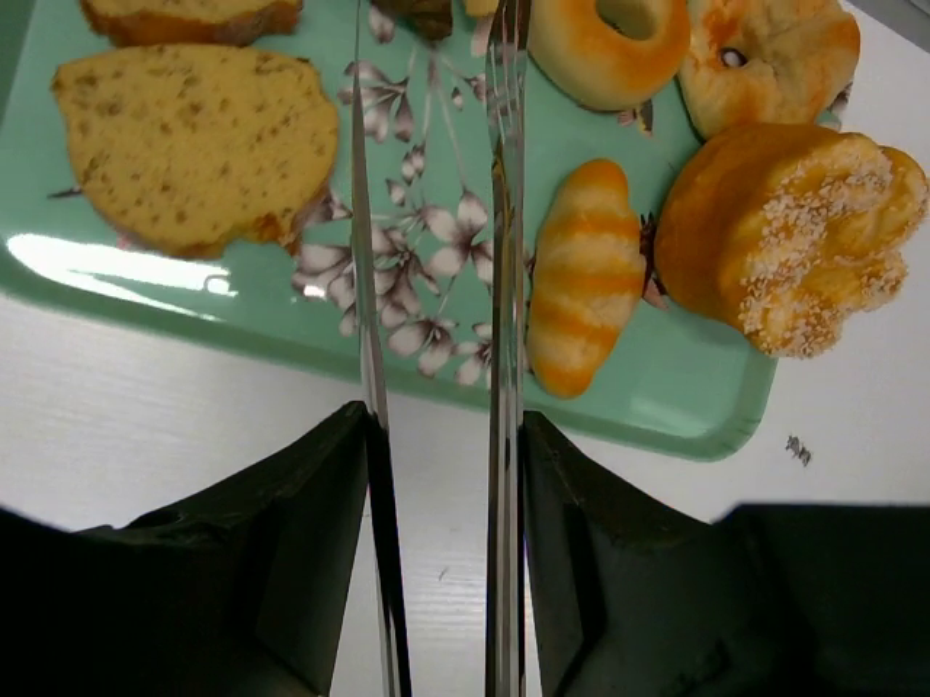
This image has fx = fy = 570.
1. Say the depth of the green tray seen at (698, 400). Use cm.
37.2 centimeters.
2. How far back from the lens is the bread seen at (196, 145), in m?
0.239 meters.
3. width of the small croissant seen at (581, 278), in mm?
60 millimeters.
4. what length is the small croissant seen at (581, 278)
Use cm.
12.9 centimeters.
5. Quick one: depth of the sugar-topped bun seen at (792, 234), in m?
0.262 meters.
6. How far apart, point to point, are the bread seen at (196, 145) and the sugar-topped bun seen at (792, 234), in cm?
26.8 centimeters.
